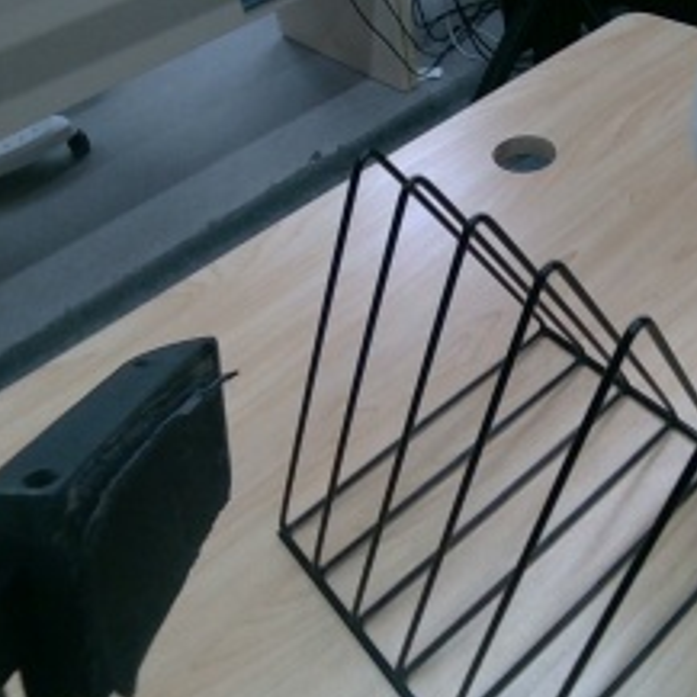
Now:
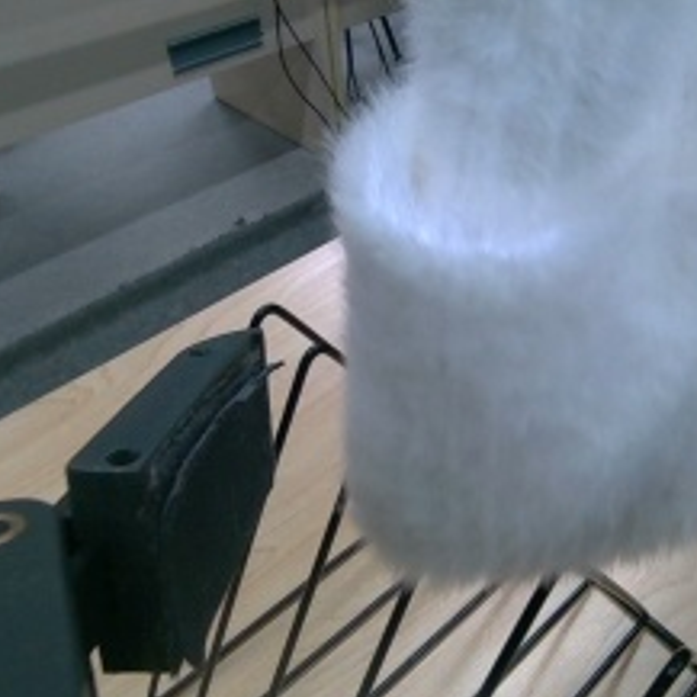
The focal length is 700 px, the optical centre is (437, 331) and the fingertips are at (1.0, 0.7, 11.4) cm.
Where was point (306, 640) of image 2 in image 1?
[407, 482]
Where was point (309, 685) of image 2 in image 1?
[412, 518]
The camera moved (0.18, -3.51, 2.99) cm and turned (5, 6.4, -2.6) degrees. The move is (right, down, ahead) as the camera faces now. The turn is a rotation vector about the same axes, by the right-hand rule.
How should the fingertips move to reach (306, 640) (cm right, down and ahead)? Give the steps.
Same point in image 1: (407, 482)
Lens distortion: small
Corrected for the turn = (407, 482) rotated by (-5, -6.4, 2.6) degrees = (318, 546)
Parallax in y = 546 - 640 = -94 px
Pixels from centre = 546 - 331 = 215 px
Depth = (focal length × move down - pixels from centre × move ahead) / parallax = (700 × (-3.51) - 215 × 2.99) / (-94) = (-2457 - 642.85) / (-94) = -3099.85 / (-94) = 33.0 cm
Right of the camera = (x - centre x) × depth / focal length = (306 - 437) × 33.0 / 700 = -6.2 cm
Down from the camera = (y - centre y) × depth / focal length = (640 - 331) × 33.0 / 700 = 14.6 cm
Offset = (right, down, depth) - fingertips = (-6.2, 14.6, 33.0) - (1.0, 0.7, 11.4) = (-7.2, 13.9, 21.6) cm
Between the fingers? no
